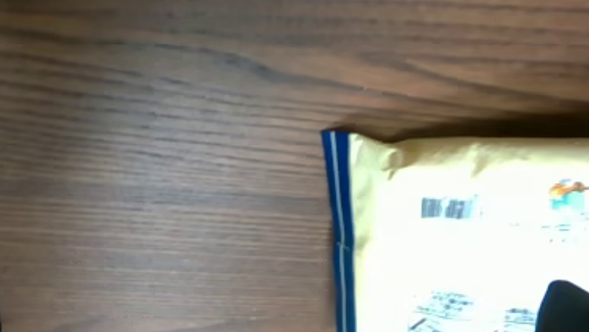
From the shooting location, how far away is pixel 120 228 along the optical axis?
0.232 m

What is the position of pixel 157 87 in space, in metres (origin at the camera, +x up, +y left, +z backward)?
(0.030, 0.052, -0.191)

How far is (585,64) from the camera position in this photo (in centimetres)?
21.7

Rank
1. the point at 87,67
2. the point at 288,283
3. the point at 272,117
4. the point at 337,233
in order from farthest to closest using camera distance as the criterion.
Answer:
the point at 288,283 → the point at 337,233 → the point at 272,117 → the point at 87,67

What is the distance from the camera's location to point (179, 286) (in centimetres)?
26.2

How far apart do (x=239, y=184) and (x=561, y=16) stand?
14.6 cm

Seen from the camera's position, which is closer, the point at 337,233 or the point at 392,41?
the point at 392,41

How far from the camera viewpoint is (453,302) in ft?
0.846

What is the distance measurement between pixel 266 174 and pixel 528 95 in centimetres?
11.7

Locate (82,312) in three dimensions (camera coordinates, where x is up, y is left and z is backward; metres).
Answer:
(-0.075, 0.110, -0.263)

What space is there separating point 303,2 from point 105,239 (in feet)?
0.461

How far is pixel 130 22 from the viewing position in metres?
0.173

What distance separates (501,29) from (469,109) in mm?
37

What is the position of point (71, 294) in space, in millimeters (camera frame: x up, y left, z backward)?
(-64, 112, -254)

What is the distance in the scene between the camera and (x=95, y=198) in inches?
8.61

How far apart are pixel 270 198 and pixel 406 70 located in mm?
82

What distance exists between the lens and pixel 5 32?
0.550 feet

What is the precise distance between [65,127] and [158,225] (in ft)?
0.210

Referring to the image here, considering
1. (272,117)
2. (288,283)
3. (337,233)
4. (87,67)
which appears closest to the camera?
(87,67)

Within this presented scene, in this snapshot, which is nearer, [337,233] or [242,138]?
[242,138]

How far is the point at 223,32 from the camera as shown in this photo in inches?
7.14

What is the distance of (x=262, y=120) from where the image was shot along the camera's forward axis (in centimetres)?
20.8

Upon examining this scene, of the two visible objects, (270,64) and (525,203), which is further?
(525,203)
